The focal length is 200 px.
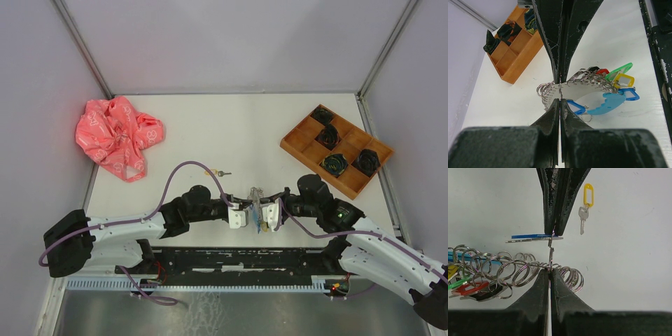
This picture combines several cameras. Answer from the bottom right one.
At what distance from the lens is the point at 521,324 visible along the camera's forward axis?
0.116ft

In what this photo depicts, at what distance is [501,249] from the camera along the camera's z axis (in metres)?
0.280

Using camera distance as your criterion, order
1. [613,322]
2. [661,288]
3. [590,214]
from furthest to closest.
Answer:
[661,288]
[590,214]
[613,322]

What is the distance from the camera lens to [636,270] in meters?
0.498

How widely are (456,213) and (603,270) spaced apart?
0.965 ft

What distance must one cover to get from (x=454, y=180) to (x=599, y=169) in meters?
0.292

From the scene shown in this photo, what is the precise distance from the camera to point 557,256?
344 millimetres

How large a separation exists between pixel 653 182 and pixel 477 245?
52.3 cm

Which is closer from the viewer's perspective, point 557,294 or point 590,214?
point 557,294

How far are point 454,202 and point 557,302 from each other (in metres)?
0.219

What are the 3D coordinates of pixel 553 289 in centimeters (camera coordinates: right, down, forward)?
(-0.3, 1.9, 10.3)

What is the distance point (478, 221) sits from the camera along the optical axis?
261 millimetres

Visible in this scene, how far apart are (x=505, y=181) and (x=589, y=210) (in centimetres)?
17.8

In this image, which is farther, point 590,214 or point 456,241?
point 590,214

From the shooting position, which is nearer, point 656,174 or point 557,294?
point 557,294

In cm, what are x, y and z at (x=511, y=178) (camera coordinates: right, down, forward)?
(-7.1, -10.9, 29.4)

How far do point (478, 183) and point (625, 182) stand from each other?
35.2cm

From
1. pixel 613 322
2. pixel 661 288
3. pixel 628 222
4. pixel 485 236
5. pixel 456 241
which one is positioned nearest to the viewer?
pixel 613 322

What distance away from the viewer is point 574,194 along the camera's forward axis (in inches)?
4.36

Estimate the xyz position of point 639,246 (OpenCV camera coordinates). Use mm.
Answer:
(199, -13, 512)

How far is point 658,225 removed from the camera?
1.911 ft

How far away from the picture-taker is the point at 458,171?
0.810 feet

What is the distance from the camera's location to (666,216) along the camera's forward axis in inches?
24.33
